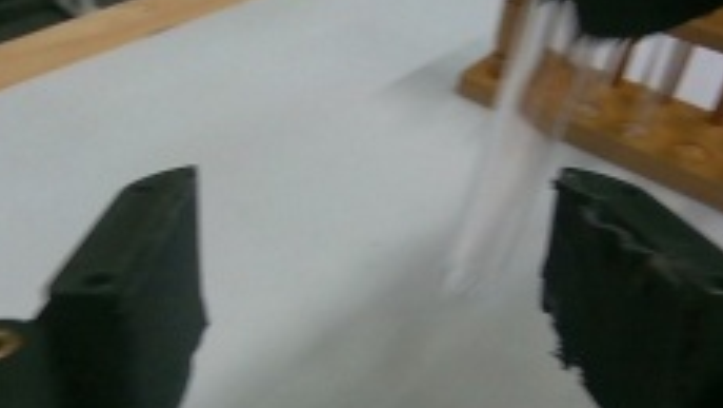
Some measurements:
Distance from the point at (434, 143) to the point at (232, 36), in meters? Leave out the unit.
0.176
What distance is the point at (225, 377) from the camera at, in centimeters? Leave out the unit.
26.0
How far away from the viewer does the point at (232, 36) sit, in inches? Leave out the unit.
18.6
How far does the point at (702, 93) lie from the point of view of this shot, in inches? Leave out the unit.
17.6
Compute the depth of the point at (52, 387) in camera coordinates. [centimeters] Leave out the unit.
6.7
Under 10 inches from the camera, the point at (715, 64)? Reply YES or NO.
NO.
